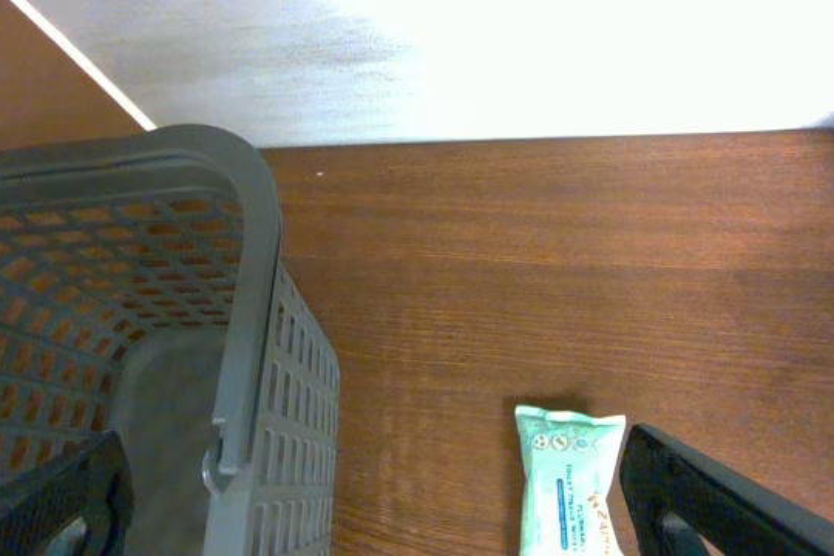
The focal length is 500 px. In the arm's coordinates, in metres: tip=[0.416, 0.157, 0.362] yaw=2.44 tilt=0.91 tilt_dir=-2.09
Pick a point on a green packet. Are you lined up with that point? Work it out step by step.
Green packet: at (570, 440)
Spot straight below the gripper: (479, 498)
Offset right in the image ≈ 0.077 m
Offset up in the image ≈ 0.040 m
Image right, in the arm's axes = (cos(yaw), sin(yaw)) = (cos(2.44), sin(2.44)) = (-0.764, 0.645)
Image up, in the arm's axes = (-sin(yaw), cos(yaw)) = (-0.645, -0.764)
Move = offset right · image right + offset up · image up = 0.077 · (-0.764, 0.645) + 0.040 · (-0.645, -0.764) = (-0.085, 0.019) m
Goal = tip + move = (0.416, 0.157) + (-0.085, 0.019) = (0.331, 0.176) m
Distance to move = √((-0.085)² + 0.019²) = 0.087 m
Lined up (within 0.02 m)? 0.087 ≥ 0.02, so no
